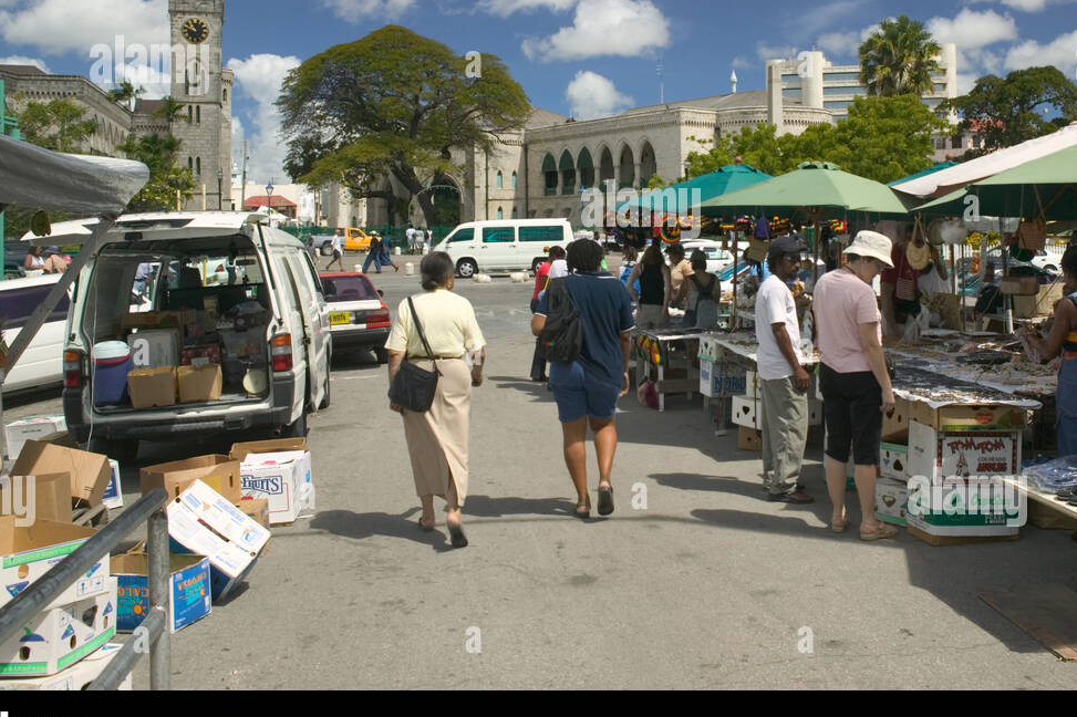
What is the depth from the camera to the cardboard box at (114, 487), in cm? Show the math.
Edges: (108, 459), (115, 509)
Physical size across the line of sight: about 33.8 cm
Size in pixels = sqrt((115 - 108)^2 + (509 - 459)^2) = 50 px
Focal length: about 900 px
Distance = focal length * physical size / size in pixels = 900 * 33.8 / 50 = 608.4 cm
